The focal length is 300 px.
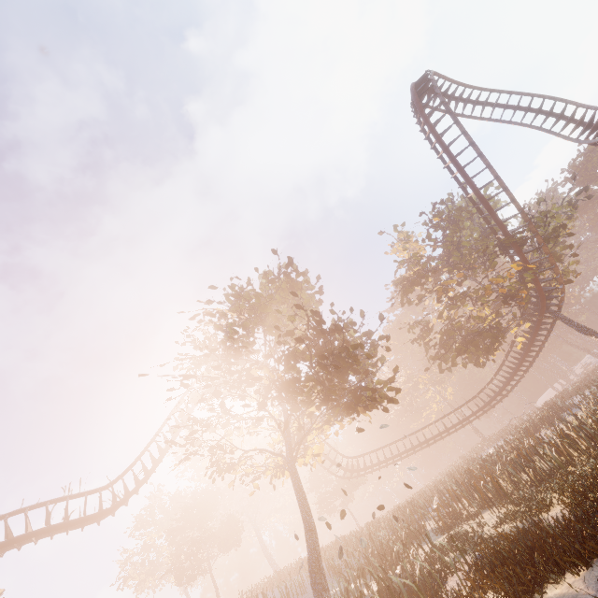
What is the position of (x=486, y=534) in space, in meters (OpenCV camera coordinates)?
(6.75, 8.50, 10.77)

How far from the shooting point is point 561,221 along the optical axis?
75.9ft

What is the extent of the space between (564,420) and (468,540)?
11235 mm

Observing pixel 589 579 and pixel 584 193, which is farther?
pixel 584 193

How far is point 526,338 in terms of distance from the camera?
2667cm

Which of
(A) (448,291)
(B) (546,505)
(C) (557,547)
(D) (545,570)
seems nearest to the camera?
(D) (545,570)

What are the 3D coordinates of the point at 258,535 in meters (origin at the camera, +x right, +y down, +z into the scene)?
(-6.11, 35.62, 44.97)

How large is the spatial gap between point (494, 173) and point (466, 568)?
807 inches

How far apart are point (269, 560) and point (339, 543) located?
2518cm

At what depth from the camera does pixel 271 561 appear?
42938mm

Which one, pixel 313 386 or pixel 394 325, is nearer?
pixel 313 386

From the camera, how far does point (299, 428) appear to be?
12.9 m

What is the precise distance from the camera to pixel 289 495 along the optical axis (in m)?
55.8

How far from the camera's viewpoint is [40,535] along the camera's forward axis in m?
17.8

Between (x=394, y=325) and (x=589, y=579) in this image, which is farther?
(x=394, y=325)

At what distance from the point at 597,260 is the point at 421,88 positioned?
81.7 m

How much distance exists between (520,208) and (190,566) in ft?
162

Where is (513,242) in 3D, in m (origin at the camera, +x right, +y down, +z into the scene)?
(14.35, -3.78, 20.02)

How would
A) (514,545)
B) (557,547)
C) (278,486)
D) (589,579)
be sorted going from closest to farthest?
(589,579) → (557,547) → (514,545) → (278,486)

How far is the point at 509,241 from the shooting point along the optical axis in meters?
19.8

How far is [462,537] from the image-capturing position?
11.4m

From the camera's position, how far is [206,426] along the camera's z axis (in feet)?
42.4

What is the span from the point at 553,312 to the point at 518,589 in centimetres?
2402
